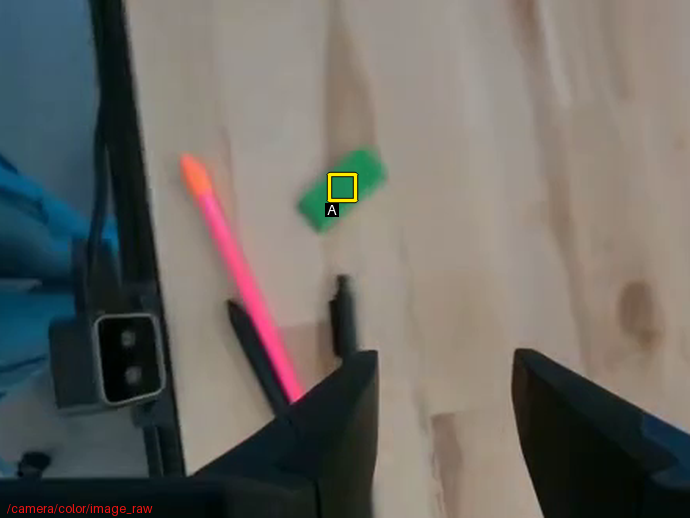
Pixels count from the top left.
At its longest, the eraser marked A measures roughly 5 cm.
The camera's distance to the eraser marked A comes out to 27 cm.
